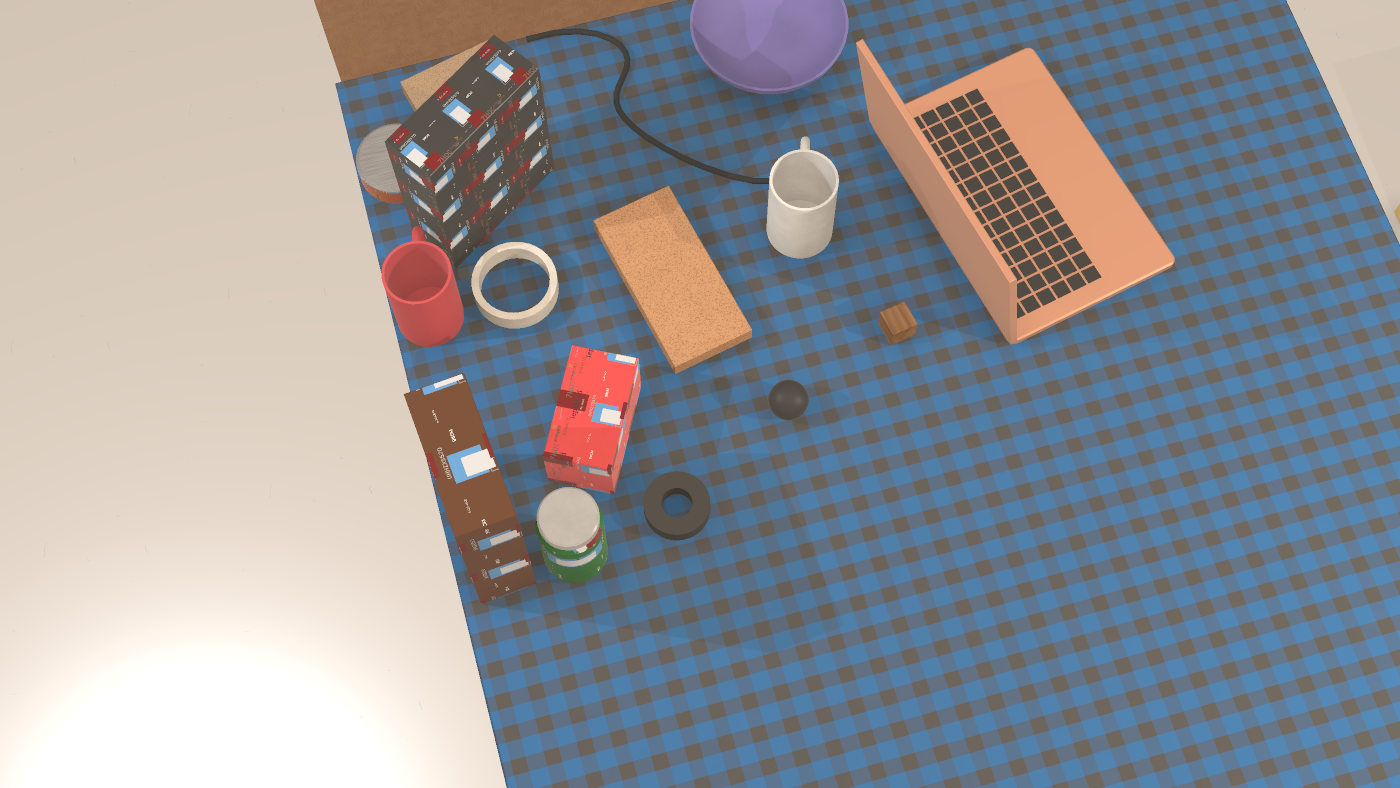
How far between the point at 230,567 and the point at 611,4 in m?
1.024

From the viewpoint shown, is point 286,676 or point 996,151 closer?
point 996,151

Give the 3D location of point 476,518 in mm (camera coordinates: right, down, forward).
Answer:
(-203, 113, 1762)

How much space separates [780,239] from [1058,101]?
1.188 feet

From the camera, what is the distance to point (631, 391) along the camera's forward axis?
1973mm

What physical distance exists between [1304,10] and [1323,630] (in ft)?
5.393

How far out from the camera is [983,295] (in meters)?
2.055

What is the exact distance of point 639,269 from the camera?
6.812ft

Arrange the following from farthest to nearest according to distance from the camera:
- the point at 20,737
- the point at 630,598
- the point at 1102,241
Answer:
the point at 20,737
the point at 1102,241
the point at 630,598

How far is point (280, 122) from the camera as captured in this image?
3202mm

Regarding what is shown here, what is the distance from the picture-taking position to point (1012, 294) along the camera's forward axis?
1.913m

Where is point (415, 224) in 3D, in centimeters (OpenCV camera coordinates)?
(-30.5, -18.2, 207.7)

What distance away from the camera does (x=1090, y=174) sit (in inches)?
83.75

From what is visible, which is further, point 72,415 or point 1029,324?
point 72,415

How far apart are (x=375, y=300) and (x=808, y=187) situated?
3.847ft

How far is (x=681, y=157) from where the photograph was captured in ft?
7.034

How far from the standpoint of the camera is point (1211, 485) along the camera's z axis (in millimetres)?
2005

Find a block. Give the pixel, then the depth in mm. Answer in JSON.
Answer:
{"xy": [897, 323], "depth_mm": 2042}
